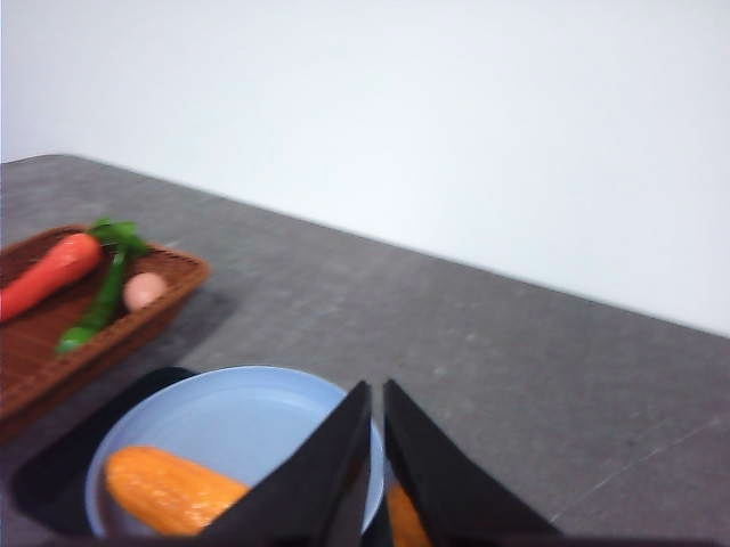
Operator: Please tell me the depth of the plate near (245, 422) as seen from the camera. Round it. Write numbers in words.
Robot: Forty-two centimetres.
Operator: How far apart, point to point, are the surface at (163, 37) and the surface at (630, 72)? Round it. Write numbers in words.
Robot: Sixty-six centimetres.
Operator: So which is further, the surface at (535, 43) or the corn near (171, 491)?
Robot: The surface at (535, 43).
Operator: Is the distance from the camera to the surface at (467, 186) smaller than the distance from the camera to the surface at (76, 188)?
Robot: Yep.
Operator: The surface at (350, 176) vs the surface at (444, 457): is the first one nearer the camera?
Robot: Nope.
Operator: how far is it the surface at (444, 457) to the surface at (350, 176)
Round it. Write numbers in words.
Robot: Seventy-one centimetres.
